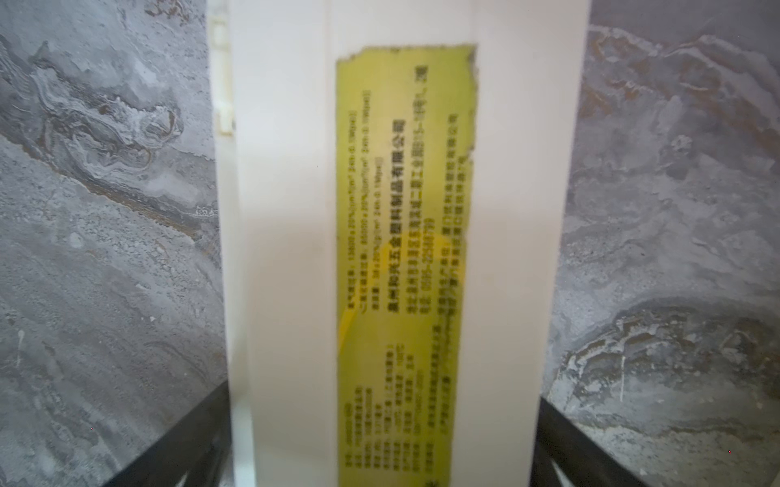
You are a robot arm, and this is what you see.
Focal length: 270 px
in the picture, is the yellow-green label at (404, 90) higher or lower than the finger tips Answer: Higher.
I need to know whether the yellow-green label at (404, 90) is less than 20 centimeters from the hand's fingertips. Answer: Yes.
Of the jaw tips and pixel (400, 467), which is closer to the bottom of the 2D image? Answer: Pixel (400, 467).
